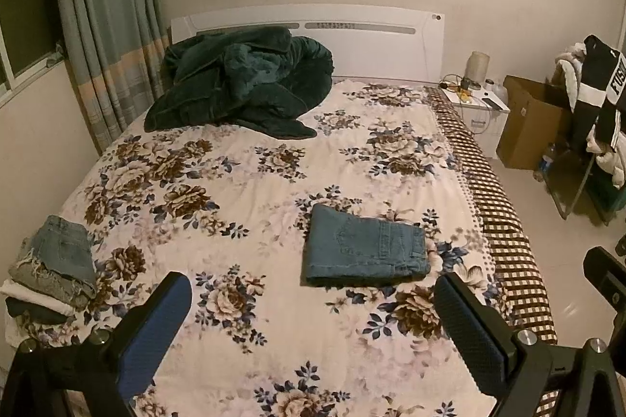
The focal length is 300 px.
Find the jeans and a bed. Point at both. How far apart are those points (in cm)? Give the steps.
Jeans: pixel (364, 246), depth: about 76.0 cm
Bed: pixel (222, 366), depth: about 57.9 cm
Gap in the image plane: about 43.6 cm
Depth gap = 76.0 - 57.9 = 18.1 cm
Distance = sqrt(gap in the image plane^2 + depth gap^2) = sqrt(43.6^2 + 18.1^2) = 47.2 cm
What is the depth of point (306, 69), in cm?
163.1
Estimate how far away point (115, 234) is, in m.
0.901
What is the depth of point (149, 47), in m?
1.677
